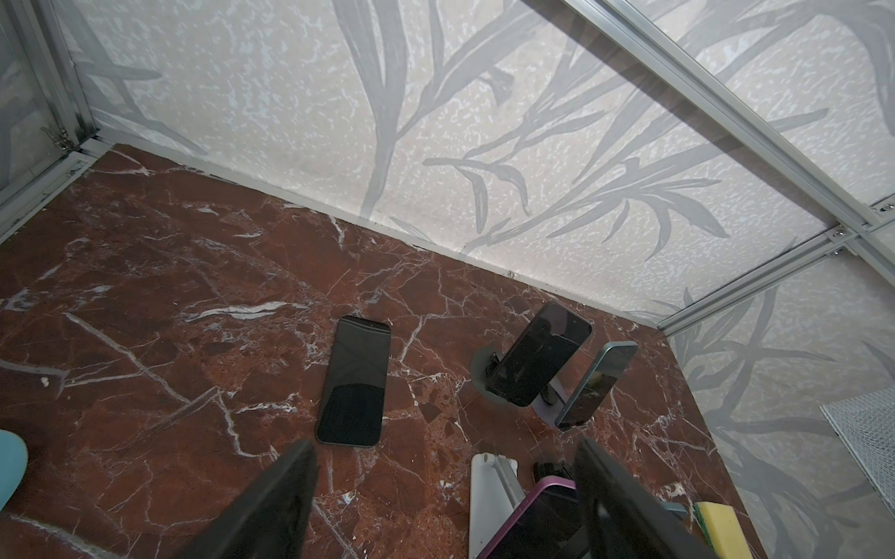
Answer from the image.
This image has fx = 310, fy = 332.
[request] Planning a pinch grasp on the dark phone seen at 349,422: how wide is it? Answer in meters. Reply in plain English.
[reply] Roughly 0.070 m.
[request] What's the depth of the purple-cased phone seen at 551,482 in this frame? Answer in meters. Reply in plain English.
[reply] The depth is 0.271 m.
